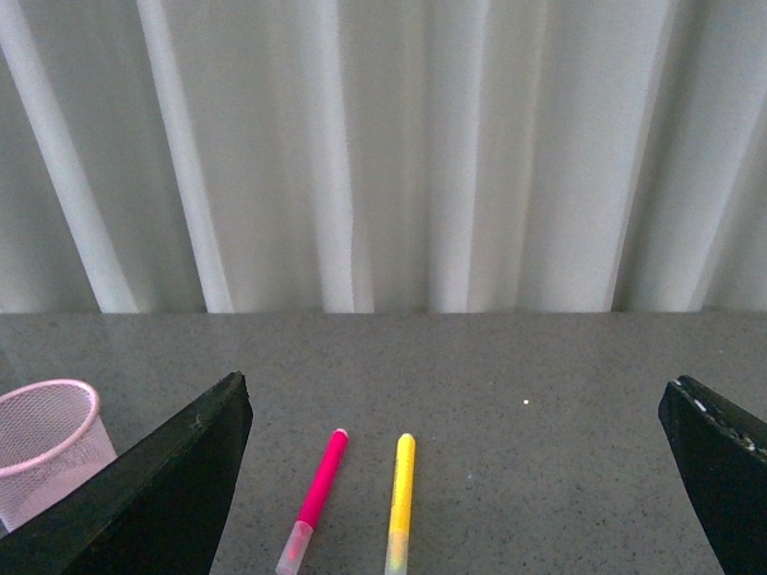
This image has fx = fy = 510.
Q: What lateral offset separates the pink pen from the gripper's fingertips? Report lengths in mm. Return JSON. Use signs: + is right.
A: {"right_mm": -86}
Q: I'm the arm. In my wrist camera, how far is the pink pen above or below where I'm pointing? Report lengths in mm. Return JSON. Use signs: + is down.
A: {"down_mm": 281}
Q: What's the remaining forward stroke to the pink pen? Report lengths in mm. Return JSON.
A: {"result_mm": 135}
